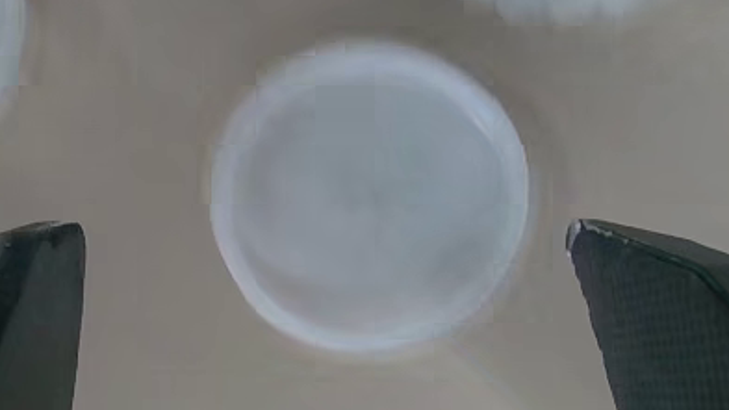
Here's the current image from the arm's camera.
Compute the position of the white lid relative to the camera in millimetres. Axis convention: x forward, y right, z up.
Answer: (166, 25, 0)
